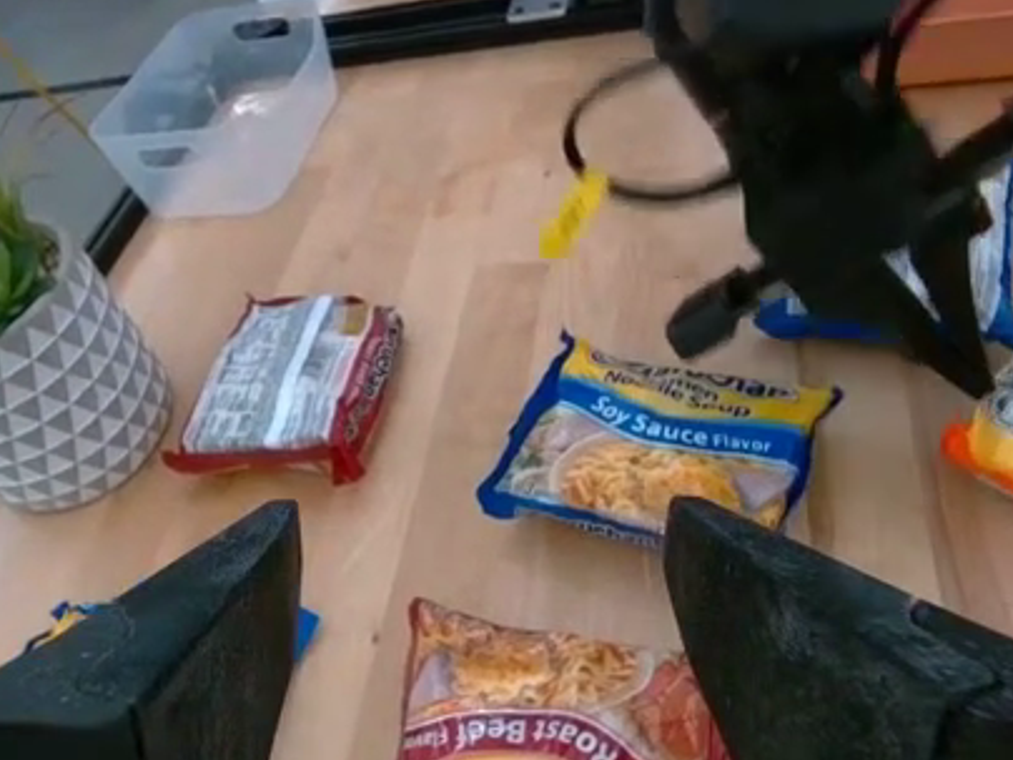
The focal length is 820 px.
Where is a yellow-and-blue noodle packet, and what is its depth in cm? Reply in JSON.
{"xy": [638, 435], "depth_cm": 36.1}
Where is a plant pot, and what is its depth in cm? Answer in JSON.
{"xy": [43, 410], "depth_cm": 42.4}
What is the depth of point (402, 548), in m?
0.406
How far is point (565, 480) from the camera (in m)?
0.362
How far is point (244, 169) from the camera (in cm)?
60.5
